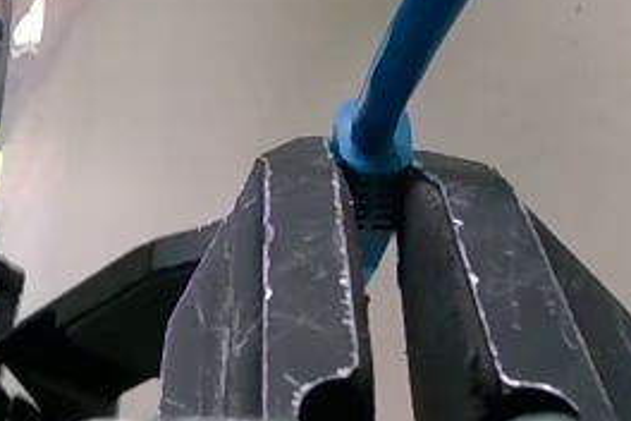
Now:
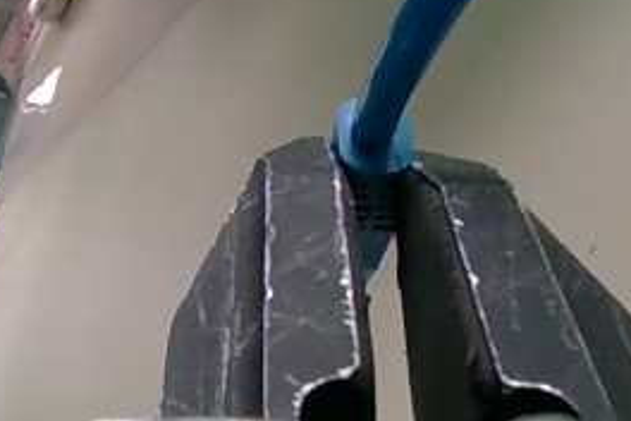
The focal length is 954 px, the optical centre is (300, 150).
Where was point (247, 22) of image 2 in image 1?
out of view
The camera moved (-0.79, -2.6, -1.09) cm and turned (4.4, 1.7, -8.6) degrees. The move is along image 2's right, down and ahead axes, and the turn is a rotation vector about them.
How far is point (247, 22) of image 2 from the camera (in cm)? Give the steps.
Same point in image 1: out of view, so can't triangulate
Depth by eye ≈ 40.2 cm
